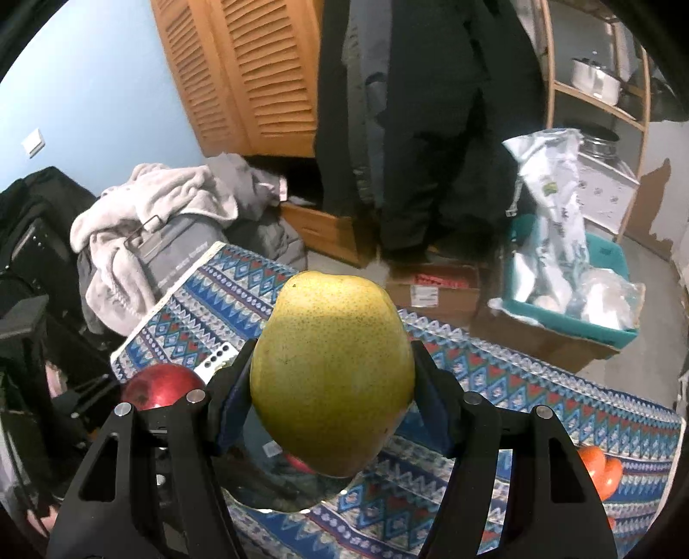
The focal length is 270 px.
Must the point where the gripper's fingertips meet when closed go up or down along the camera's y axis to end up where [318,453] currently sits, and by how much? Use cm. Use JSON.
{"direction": "down", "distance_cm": 2.4}

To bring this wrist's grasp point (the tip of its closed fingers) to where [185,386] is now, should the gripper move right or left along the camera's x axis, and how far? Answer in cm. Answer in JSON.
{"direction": "left", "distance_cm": 9.8}

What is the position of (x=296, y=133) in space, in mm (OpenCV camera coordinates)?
(-106, -413, 672)

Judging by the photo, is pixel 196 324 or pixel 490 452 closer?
pixel 490 452

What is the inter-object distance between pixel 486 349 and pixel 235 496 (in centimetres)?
39.4

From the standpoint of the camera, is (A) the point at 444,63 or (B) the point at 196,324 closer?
(A) the point at 444,63

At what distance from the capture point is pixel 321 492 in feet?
0.823

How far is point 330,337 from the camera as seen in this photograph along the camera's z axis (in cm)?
7.8

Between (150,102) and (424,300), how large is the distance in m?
1.271

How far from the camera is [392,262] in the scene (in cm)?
81.3

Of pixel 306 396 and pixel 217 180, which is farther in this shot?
pixel 217 180

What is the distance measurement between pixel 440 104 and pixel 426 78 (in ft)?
0.170

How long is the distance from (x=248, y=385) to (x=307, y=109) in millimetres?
694

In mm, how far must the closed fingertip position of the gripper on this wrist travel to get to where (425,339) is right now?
270

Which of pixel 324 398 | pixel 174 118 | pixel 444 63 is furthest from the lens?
pixel 174 118

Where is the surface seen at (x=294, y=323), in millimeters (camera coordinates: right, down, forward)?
(-12, 15, 84)

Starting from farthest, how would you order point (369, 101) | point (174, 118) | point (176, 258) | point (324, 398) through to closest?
point (174, 118)
point (176, 258)
point (369, 101)
point (324, 398)

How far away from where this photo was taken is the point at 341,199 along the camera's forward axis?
0.631 meters

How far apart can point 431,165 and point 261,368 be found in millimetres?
467

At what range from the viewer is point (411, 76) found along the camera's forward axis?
33.5cm

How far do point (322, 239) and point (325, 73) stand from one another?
1.949ft

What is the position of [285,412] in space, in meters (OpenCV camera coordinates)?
(-0.015, 0.043, 0.077)

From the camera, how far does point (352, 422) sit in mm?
74

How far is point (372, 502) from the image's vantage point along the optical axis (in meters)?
0.214

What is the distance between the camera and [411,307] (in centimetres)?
71.3

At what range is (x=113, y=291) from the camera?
0.412m

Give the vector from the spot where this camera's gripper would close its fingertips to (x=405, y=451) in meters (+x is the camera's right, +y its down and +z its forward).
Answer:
(0.083, 0.163, 0.121)
